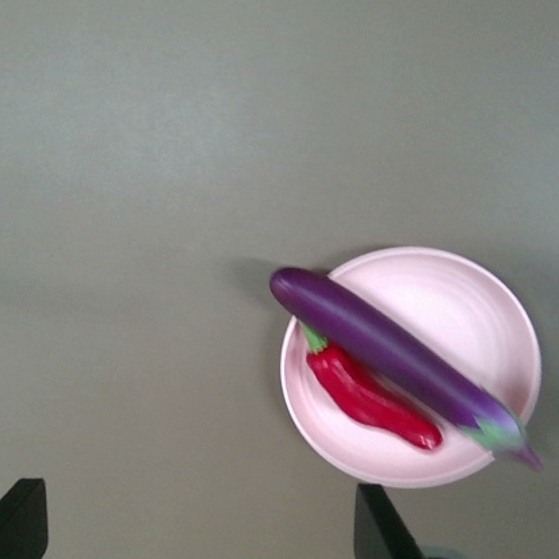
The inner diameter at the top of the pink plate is 18.9 cm.
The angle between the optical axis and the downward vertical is 11°.
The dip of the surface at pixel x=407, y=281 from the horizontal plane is 13°.
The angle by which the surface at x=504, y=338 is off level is 30°.
